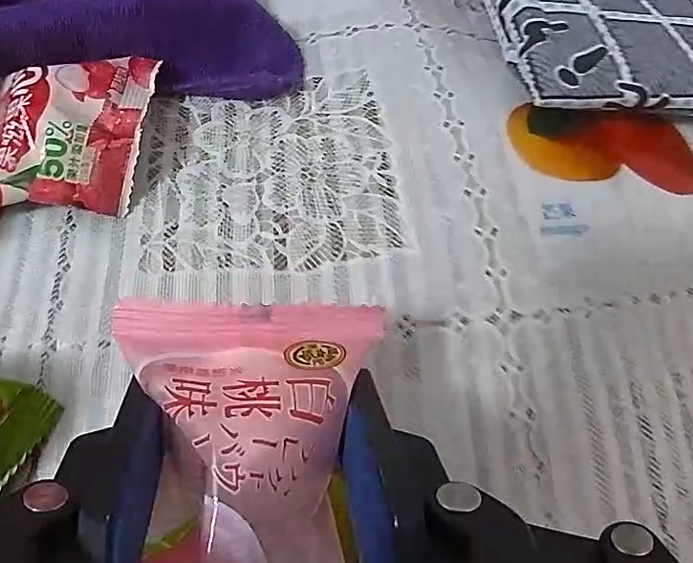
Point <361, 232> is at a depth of 0.167 meters.
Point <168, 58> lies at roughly 0.184 meters from the camera.
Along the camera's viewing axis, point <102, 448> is 0.088 meters out.
